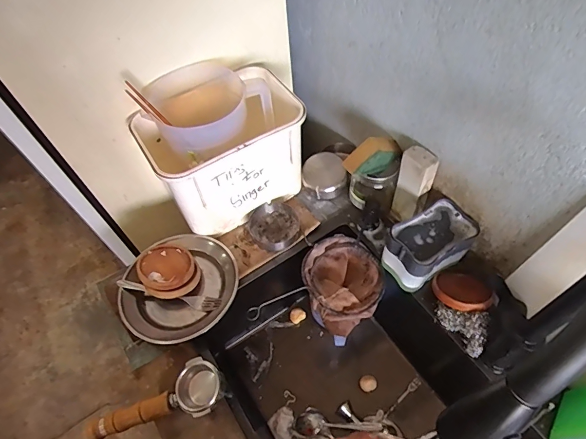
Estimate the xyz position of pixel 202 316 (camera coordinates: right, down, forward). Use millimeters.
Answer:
(-158, 171, 667)

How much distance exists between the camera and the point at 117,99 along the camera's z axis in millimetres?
629

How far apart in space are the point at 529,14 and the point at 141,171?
69.5 cm

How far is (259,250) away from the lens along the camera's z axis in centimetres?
75.5

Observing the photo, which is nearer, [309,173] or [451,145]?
[451,145]

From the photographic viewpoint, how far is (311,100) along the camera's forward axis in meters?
0.940

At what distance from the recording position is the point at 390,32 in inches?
24.43

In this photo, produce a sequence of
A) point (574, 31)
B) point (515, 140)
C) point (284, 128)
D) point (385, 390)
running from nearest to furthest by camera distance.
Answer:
point (574, 31)
point (515, 140)
point (284, 128)
point (385, 390)

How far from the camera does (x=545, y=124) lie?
1.520ft

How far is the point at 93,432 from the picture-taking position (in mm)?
581

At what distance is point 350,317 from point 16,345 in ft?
5.663

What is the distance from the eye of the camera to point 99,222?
910 millimetres

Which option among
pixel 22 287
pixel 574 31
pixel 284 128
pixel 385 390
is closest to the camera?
pixel 574 31

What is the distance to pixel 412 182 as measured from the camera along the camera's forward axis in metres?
0.681

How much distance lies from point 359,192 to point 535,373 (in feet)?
1.675

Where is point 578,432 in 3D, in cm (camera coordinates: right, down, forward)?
(38.2, 28.6, 50.6)

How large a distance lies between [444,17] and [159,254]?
59.0 centimetres

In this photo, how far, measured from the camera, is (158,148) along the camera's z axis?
759mm

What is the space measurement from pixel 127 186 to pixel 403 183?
578 millimetres

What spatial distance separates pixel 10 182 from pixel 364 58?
224.1 centimetres

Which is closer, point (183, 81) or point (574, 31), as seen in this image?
point (574, 31)

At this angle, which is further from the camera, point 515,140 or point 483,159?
point 483,159

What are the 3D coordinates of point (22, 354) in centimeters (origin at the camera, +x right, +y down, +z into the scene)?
(-119.5, 59.9, 167.3)
